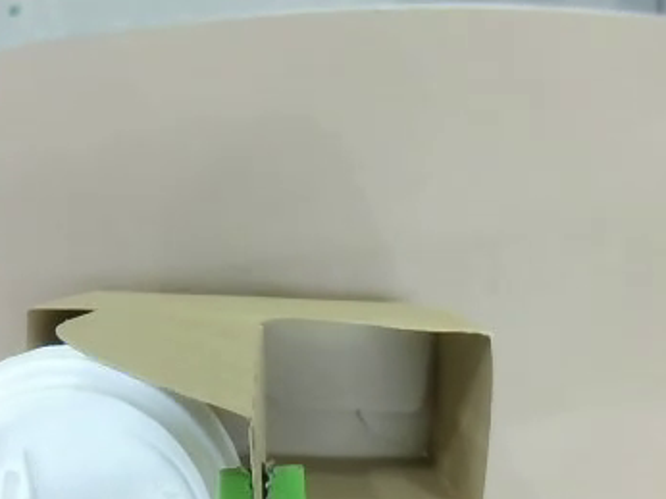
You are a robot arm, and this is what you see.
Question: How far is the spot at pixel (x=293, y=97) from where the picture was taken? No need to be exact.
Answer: 39 cm

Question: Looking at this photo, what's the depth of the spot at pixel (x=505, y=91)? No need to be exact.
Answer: 41 cm

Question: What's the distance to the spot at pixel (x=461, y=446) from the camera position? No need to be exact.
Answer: 36 cm

